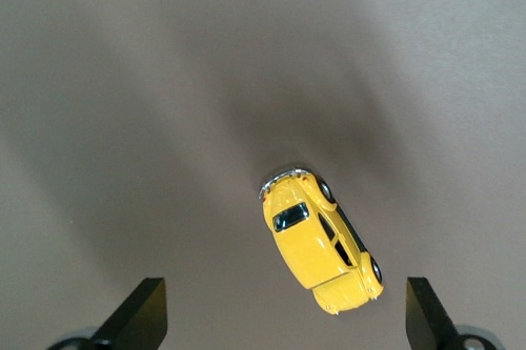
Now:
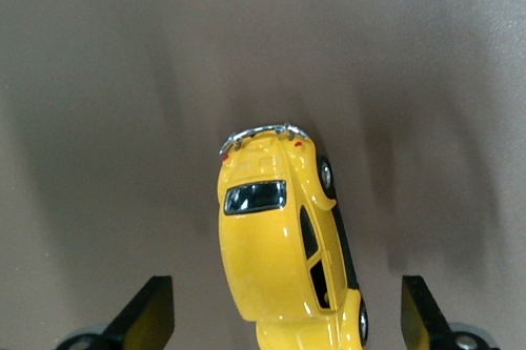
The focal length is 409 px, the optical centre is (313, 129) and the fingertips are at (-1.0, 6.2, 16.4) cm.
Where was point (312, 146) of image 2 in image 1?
[312, 176]
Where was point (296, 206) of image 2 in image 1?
[315, 214]
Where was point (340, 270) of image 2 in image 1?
[352, 242]
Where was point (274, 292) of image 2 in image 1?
[318, 268]
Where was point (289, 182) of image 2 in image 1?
[307, 202]
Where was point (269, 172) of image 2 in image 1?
[293, 200]
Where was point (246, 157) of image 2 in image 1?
[276, 195]
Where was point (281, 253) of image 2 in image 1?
[315, 244]
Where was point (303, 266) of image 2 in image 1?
[330, 246]
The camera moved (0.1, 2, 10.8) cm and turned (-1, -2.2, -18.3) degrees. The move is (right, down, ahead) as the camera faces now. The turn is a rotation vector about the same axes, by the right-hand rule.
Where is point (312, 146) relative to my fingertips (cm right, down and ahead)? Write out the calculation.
Match in image 1: (312, 176)
Lens distortion: small
Without the rotation = (312, 176) rotated by (1, 2.2, 18.3) degrees = (314, 169)
Shift in y = 169 − 146 = 23 px
Pixels from centre = 169 − 129 = 40 px
Depth = (focal length × move down − pixels from centre × move ahead) ÷ shift = (409 × 2 − 40 × 10.8) ÷ 23 = (818 − 432) ÷ 23 = 386 ÷ 23 = 16.8 cm
Right of the camera = (x − centre x) × depth ÷ focal length = (312 − 313) × 16.8 ÷ 409 = 0.0 cm
Down from the camera = (y − centre y) × depth ÷ focal length = (146 − 129) × 16.8 ÷ 409 = 0.7 cm
Offset = (right, down, depth) − fingertips = (0.0, 0.7, 16.8) − (-1.0, 6.2, 16.4) = (1.0, -5.5, 0.4) cm
Is that point where the fingertips would close? no
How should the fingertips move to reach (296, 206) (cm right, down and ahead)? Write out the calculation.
Match in image 1: (315, 214)
Lens distortion: small
Without the rotation = (315, 214) rotated by (1, 2.2, 18.3) degrees = (305, 205)
Shift in x = 305 − 296 = 9 px, too small to triangulate
Estimated depth ≈ 15.3 cm
Right of the camera = (x − centre x) × depth ÷ focal length = (296 − 313) × 15.3 ÷ 409 = -0.6 cm
Down from the camera = (y − centre y) × depth ÷ focal length = (206 − 129) × 15.3 ÷ 409 = 2.9 cm
Offset = (right, down, depth) − fingertips = (-0.6, 2.9, 15.3) − (-1.0, 6.2, 16.4) = (0.4, -3.3, -1.1) cm
Is that point where the fingertips would close? no
